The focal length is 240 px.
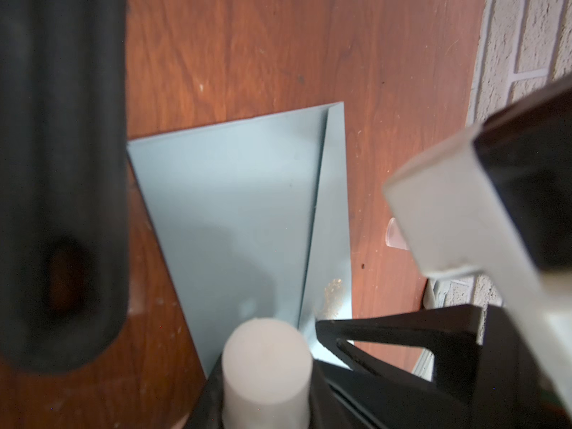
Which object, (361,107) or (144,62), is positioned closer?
(144,62)

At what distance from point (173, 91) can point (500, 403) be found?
13.2cm

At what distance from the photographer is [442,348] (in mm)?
109

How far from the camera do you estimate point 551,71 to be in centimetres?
46.3

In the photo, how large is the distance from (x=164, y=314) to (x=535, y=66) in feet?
2.22

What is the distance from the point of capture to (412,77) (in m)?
0.23

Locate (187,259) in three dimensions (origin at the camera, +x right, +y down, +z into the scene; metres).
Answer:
(-0.033, 0.014, 0.077)

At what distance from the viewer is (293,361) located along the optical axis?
0.208ft

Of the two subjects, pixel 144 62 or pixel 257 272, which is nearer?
pixel 144 62

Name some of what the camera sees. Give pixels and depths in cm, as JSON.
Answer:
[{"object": "white glue stick", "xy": [265, 367], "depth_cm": 6.0}]

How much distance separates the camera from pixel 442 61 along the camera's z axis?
11.80 inches

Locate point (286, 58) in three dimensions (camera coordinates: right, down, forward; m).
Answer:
(0.000, -0.061, 0.103)

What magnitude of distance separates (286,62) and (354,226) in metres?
0.11

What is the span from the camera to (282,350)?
0.07m

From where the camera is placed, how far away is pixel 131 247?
0.06m

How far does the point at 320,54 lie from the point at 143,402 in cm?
15.1

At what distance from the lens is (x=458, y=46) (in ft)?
1.16

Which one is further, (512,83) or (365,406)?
(512,83)
